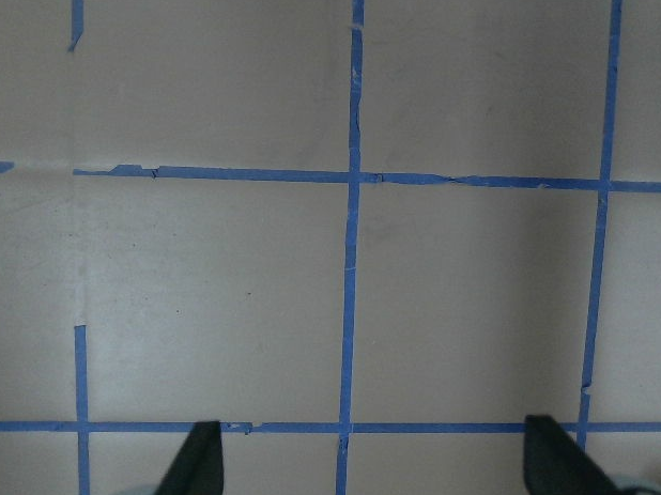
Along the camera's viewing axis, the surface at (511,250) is 472 mm out.
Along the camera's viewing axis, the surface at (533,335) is 481 mm out.
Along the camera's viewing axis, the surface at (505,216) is 468 mm out.
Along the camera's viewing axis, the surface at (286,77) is 445 mm out.
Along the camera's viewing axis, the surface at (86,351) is 460 mm out.
